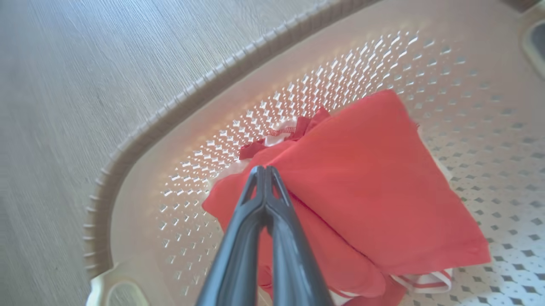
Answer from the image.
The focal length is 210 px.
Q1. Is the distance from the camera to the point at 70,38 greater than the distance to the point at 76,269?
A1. yes

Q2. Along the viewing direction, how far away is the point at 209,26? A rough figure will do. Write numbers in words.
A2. twenty-nine centimetres

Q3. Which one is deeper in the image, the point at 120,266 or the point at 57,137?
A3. the point at 57,137

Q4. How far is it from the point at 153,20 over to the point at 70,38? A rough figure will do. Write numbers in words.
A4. fourteen centimetres

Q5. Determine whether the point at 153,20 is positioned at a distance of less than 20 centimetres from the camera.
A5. no

